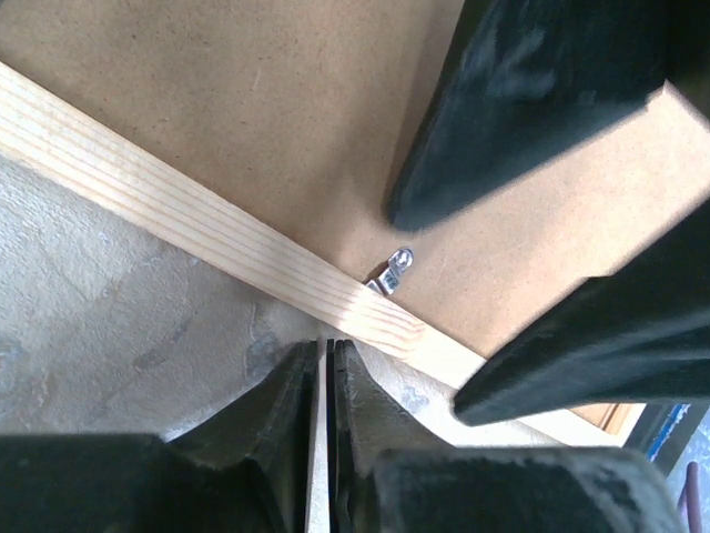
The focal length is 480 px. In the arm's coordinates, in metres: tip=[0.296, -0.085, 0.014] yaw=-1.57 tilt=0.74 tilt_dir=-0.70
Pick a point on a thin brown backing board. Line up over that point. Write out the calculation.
Thin brown backing board: at (269, 91)
Spot straight below the gripper: (324, 351)
Error right in the image ≈ -0.017 m
Error up in the image ≈ 0.075 m
Image right, in the arm's axes = (cos(yaw), sin(yaw)) = (cos(-1.57), sin(-1.57)) = (0.001, -1.000)
Image up, in the arm's axes = (-sin(yaw), cos(yaw)) = (1.000, 0.001)
Move = error right * image right + error up * image up = -0.017 * (0.001, -1.000) + 0.075 * (1.000, 0.001) = (0.075, 0.017) m
Goal = tip + move = (0.296, -0.085) + (0.075, 0.017) = (0.371, -0.068) m
Length of the move = sqrt(0.075^2 + 0.017^2) = 0.077 m
Already lined up (within 0.02 m)? 0.077 >= 0.02, so no
